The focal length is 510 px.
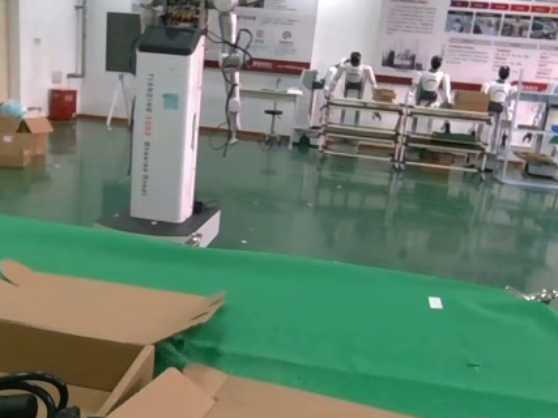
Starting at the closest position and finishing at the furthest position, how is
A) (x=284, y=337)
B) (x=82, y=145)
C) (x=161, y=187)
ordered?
(x=284, y=337)
(x=161, y=187)
(x=82, y=145)

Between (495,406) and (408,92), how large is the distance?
6.25 metres

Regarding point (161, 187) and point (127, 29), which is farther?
point (127, 29)

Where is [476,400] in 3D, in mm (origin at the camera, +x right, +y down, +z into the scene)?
(188, 183, 496)

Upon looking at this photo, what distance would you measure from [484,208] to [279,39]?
11.222 feet

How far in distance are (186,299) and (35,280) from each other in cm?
20.1

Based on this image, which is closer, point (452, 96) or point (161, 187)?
point (161, 187)

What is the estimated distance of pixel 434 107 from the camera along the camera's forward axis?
231.55 inches

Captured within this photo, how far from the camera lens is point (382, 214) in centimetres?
419.2

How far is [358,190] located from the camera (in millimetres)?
4881

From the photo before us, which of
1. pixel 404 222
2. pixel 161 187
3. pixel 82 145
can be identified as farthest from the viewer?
pixel 82 145

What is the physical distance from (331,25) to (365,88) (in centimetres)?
98.9

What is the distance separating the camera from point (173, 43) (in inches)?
95.82

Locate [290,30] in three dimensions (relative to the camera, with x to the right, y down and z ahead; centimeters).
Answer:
(14.2, -225.9, 654.4)

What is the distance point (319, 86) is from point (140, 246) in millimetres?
5823

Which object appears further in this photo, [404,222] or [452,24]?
[452,24]

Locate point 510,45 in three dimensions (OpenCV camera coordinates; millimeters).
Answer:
(2766, -1967, 6318)

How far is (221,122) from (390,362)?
19.972ft

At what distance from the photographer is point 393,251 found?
339.7 centimetres

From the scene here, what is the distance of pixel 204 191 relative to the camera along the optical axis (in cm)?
431.8

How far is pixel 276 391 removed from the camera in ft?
1.55

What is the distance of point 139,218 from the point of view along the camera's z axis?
261.8 cm

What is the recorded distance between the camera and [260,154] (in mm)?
5999
